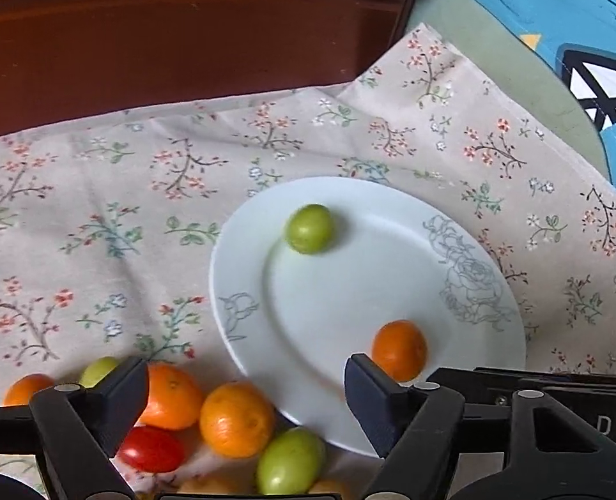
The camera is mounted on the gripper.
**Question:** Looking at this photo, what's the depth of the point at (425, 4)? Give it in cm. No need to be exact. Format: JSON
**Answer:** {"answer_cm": 42}

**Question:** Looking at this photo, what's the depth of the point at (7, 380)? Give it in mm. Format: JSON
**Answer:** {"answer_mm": 192}

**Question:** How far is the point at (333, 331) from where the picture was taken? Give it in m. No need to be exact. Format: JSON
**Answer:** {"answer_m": 0.26}

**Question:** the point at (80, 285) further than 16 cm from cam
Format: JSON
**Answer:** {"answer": true}

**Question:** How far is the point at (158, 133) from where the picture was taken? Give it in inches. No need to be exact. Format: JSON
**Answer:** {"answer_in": 13}

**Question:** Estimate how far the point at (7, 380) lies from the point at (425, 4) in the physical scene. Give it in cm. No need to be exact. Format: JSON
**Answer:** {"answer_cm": 46}

